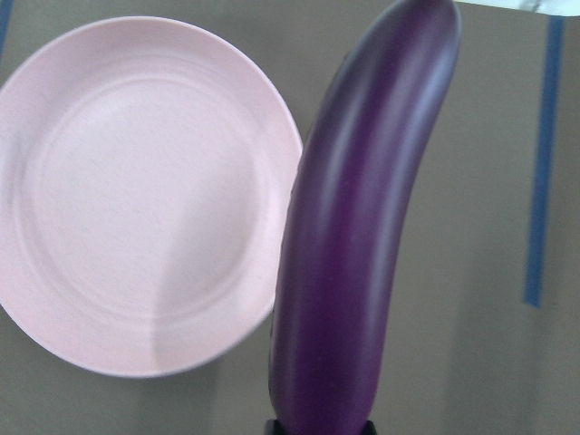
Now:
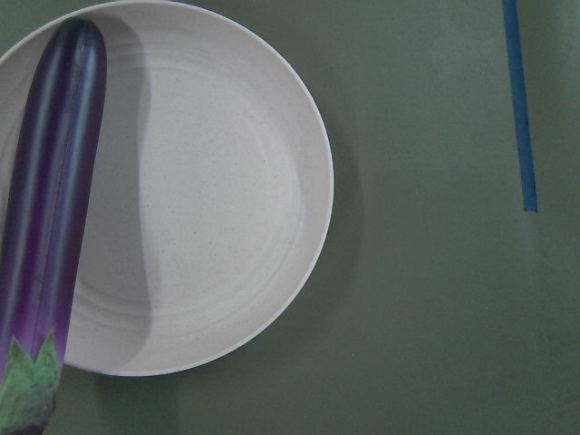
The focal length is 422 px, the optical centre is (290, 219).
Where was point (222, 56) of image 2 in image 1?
[180, 46]
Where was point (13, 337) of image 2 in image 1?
out of view
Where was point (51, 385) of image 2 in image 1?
out of view
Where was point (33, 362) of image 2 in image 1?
out of view
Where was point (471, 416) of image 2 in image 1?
out of view
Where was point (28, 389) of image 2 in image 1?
out of view
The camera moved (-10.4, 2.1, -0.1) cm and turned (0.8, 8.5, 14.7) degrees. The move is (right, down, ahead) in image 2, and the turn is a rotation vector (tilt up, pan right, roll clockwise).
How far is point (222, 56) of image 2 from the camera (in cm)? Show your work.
In image 1: (180, 46)
Lens distortion: small
With the camera's turn undone = (180, 46) rotated by (-0.8, -8.5, -14.7) degrees = (68, 86)
Disparity in x = 68 - 222 = -154 px
Pixels from centre = 68 - 290 = -222 px
Depth = (focal length * move right - pixels from centre * move ahead) / disparity = (422 * (-10.4) - (-222) * (-0.1)) / (-154) = (-4388.8 - 22.2) / (-154) = -4411 / (-154) = 28.6 cm
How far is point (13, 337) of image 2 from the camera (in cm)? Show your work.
In image 1: out of view, so can't triangulate
Depth ~ 21.0 cm
